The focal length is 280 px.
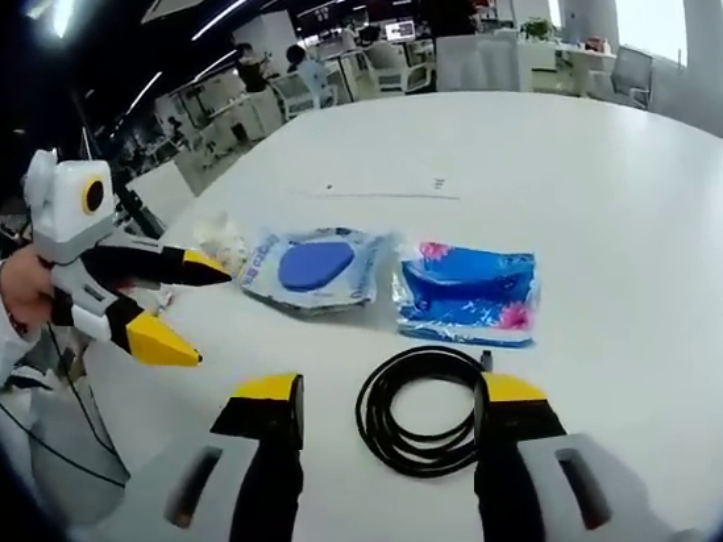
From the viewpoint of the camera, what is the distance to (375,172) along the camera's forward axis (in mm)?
478

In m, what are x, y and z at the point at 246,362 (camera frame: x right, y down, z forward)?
(-0.132, 0.106, 0.288)

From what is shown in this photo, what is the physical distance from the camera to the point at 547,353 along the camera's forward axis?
197 millimetres

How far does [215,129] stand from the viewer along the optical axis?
3.970 m

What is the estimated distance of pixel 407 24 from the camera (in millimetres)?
2191

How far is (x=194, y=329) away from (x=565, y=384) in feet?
1.480

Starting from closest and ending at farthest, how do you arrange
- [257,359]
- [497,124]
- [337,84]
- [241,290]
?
[257,359], [241,290], [497,124], [337,84]

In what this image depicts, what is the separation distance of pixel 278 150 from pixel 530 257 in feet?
2.441

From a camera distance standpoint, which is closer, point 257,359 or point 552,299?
point 552,299

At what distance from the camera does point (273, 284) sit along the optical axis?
0.348m

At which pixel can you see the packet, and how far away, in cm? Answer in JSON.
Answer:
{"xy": [464, 290], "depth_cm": 24.8}

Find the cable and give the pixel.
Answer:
(424, 409)

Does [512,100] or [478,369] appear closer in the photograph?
[478,369]

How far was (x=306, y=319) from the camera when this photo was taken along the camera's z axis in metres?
0.307

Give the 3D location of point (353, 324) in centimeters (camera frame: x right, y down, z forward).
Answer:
(-0.8, 5.5, 28.4)

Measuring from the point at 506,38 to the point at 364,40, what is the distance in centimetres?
183.3

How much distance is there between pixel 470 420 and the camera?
181 millimetres

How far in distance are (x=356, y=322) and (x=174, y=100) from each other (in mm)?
5909

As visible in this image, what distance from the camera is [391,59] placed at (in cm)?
211.8
